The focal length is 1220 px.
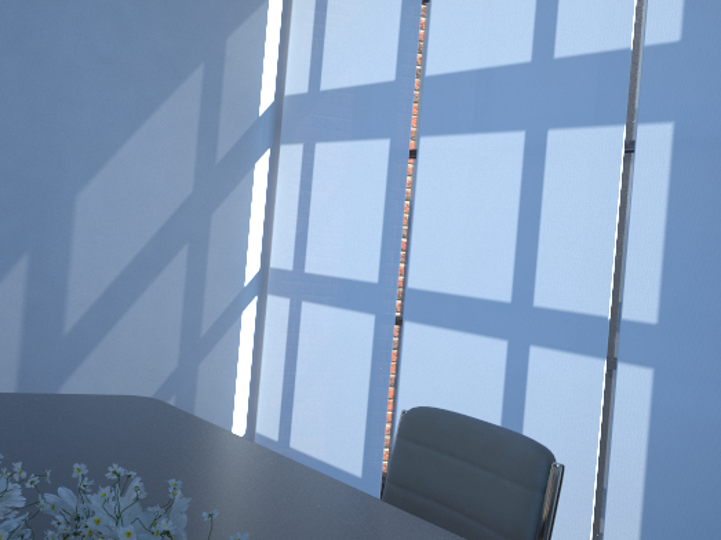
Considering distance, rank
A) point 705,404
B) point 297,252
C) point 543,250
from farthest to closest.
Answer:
point 297,252, point 543,250, point 705,404

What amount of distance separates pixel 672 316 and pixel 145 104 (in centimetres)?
303

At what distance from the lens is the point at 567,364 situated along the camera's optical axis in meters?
4.17

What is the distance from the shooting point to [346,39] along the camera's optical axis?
5602 mm

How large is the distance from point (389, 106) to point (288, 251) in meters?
1.06

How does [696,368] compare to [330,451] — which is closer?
[696,368]

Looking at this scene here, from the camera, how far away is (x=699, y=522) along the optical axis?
3636 mm

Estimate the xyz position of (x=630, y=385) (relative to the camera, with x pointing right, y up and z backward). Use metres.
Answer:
(0.84, -0.36, -3.90)

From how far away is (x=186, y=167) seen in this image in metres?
5.99

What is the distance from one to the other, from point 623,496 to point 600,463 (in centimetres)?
93

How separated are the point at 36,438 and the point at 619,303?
293 cm

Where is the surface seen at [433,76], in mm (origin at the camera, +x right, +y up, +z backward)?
(295, 786, -4961)

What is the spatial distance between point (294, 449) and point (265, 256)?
1.03 meters

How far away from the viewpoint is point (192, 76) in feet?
19.6

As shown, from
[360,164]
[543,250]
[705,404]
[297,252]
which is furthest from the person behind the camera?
[297,252]

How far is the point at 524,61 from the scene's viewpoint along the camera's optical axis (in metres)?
4.46

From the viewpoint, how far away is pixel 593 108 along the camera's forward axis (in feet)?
13.5

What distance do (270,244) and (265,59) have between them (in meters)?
0.94

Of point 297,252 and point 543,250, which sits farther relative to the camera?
point 297,252

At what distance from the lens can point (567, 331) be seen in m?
4.17

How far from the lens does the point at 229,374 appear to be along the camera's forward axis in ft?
20.3

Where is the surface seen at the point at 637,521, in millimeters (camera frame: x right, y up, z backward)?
(841, -765, -3848)

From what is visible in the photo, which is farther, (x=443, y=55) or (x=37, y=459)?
(x=443, y=55)
